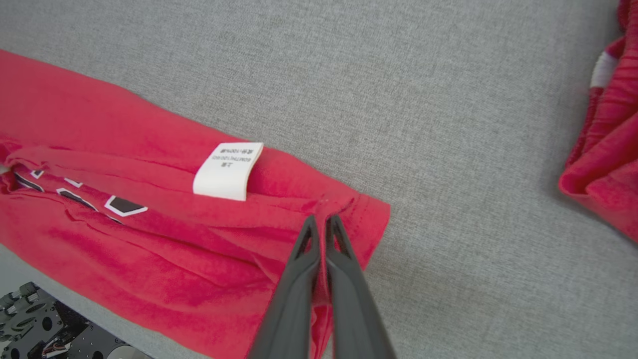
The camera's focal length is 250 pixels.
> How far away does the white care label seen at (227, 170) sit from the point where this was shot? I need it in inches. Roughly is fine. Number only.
5
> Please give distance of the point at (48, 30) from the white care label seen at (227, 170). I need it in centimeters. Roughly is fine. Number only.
22
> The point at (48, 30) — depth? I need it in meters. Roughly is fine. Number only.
0.18
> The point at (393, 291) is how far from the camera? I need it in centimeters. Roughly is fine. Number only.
13
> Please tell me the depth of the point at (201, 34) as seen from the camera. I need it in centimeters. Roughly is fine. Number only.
16
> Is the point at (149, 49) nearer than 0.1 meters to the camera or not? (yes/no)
no
